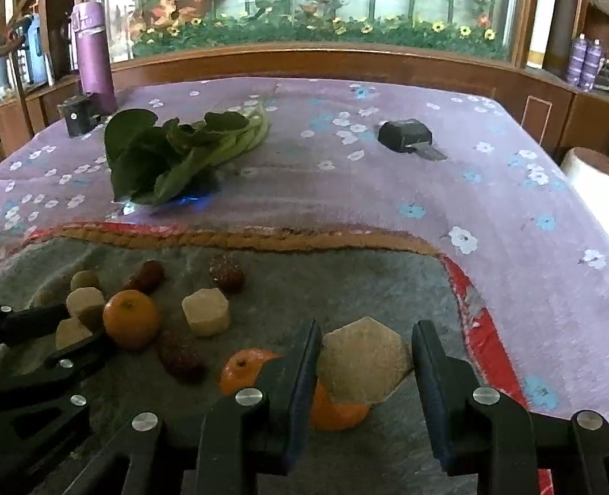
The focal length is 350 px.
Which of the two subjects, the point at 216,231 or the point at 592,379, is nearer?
the point at 592,379

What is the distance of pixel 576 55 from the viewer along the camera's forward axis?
90.3 centimetres

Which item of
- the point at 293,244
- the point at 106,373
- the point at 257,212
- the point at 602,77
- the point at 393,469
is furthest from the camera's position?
the point at 602,77

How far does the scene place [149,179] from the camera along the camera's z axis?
300 millimetres

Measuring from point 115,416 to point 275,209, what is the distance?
0.20m

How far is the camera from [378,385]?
100 millimetres

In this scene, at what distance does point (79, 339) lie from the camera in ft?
0.57

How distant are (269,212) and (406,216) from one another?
0.11 metres

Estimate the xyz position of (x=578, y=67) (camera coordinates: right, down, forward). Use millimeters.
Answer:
(1016, -701, 920)

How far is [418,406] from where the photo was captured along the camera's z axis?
0.15 meters

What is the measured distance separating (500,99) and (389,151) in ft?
3.67

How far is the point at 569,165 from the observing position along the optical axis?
950 mm

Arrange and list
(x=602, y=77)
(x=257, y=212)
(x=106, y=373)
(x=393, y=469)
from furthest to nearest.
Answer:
(x=602, y=77), (x=257, y=212), (x=106, y=373), (x=393, y=469)

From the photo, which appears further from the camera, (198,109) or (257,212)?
(198,109)

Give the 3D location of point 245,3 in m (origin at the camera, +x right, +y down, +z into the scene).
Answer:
(-0.261, -0.905, 1.096)

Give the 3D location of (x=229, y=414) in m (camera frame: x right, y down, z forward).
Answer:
(-0.018, 0.037, 0.073)

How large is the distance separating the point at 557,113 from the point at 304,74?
0.98 meters

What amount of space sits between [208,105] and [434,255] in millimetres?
460

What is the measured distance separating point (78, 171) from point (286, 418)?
44.3 centimetres

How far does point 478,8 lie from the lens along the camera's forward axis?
101.2 cm

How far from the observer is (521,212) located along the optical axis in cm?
27.4

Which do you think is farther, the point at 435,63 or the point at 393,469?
the point at 435,63

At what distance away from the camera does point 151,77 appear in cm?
119.5
